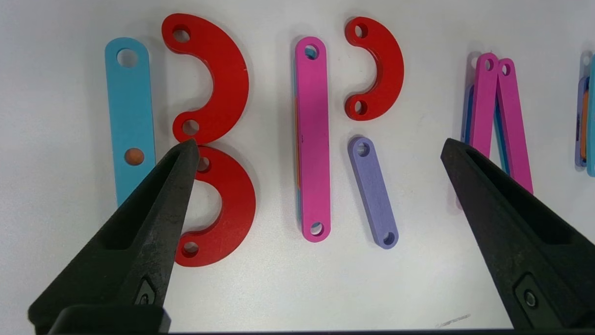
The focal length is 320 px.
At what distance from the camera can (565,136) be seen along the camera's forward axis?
304mm

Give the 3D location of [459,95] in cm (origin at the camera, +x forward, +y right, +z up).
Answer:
(25.1, 13.0, 5.8)

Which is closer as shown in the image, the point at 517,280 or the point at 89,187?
the point at 517,280

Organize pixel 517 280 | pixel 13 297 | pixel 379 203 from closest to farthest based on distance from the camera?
pixel 517 280
pixel 13 297
pixel 379 203

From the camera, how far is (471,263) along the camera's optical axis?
278mm

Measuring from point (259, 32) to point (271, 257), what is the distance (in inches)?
5.64

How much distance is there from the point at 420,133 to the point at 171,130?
7.04 inches

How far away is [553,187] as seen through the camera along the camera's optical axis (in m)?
0.306

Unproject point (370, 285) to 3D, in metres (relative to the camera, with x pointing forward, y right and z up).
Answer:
(0.242, 0.056, -0.090)

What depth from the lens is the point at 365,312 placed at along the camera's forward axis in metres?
0.243

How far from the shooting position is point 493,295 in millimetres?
292

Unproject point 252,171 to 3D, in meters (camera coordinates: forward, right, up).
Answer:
(0.199, -0.029, -0.003)

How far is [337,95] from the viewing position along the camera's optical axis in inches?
8.41

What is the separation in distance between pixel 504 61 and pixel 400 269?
0.187 m

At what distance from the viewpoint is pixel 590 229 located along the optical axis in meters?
0.335

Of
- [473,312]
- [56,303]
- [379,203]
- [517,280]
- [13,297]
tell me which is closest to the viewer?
[56,303]

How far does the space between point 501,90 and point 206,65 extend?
9.03 inches

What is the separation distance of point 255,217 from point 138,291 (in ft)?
0.435

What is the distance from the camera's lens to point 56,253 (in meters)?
0.167

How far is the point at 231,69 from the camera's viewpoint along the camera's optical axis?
180 mm

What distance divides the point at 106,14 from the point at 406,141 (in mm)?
208

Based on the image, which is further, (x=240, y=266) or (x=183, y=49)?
(x=240, y=266)

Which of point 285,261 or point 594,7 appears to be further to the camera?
point 594,7
